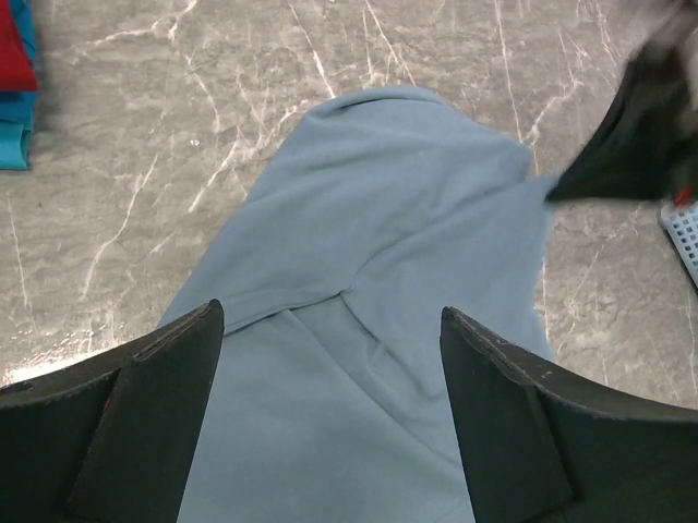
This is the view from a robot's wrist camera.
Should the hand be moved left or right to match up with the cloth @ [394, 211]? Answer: Right.
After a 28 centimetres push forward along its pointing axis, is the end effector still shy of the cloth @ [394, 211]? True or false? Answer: False.
